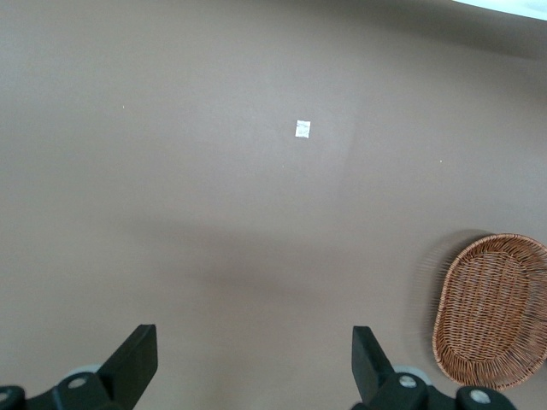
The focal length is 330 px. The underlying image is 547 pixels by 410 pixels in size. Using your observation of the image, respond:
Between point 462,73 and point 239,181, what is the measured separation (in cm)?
43.7

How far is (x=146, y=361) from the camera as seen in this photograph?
0.127 m

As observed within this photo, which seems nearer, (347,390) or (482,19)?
(482,19)

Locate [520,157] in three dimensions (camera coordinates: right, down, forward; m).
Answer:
(0.448, -0.095, 0.602)

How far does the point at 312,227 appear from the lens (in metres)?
0.608

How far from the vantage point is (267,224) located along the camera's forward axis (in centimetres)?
60.5

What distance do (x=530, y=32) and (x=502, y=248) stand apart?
1.260ft

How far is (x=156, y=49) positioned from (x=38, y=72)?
20.5cm

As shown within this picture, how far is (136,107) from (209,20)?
19.2cm

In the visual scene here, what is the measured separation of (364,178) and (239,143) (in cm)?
23.2

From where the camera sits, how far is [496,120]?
59.1 cm

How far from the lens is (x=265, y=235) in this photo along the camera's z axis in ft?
1.994

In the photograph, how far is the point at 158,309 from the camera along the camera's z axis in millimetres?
619

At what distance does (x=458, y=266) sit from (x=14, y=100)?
844 mm

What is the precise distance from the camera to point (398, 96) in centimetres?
58.0

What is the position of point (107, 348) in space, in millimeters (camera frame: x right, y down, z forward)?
(-328, 270, 640)

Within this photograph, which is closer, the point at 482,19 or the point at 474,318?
the point at 482,19

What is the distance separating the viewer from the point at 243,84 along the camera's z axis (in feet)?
1.869

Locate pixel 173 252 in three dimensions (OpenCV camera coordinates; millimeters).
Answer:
(-187, 79, 606)

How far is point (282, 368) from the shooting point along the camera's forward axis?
0.640 m
